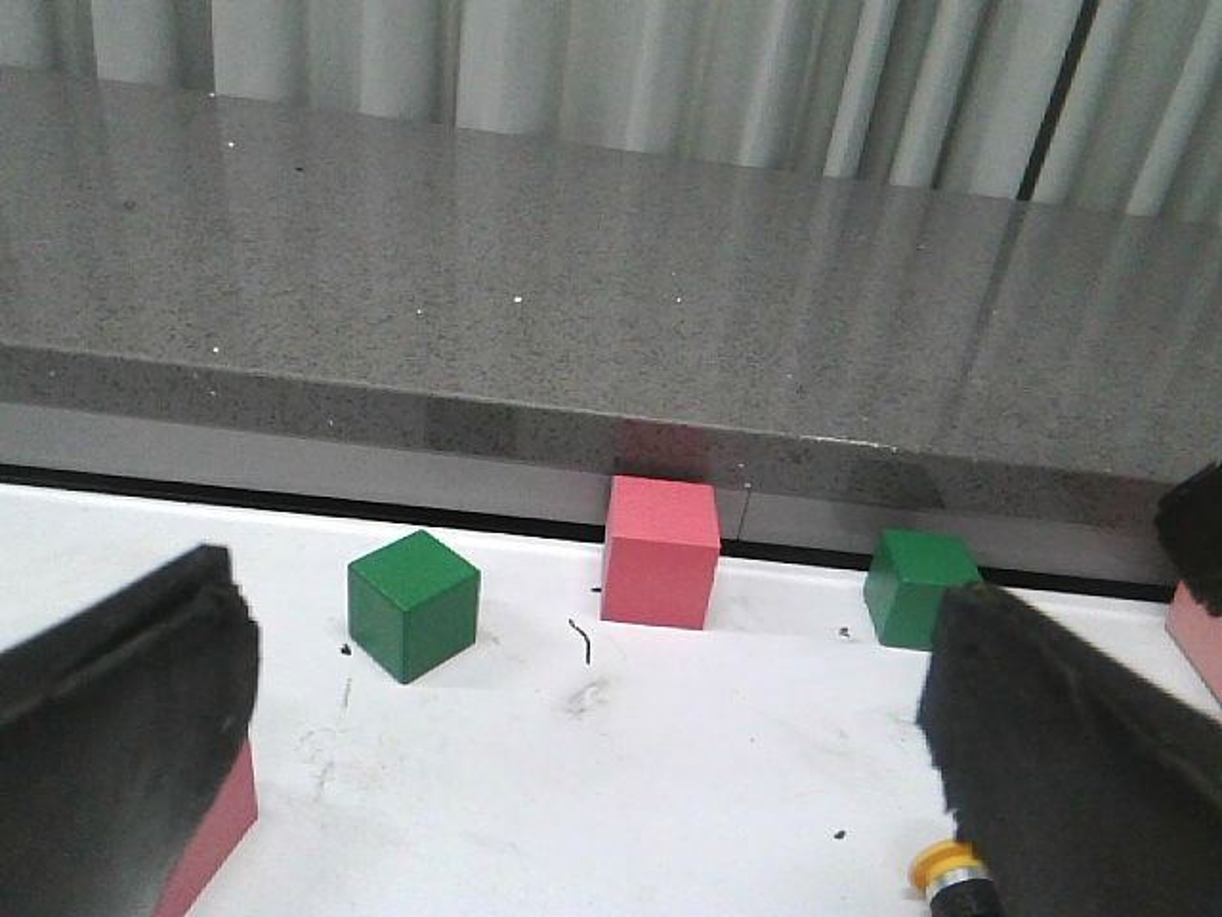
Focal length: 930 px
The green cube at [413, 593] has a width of 7.5cm.
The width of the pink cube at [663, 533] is 6.0cm.
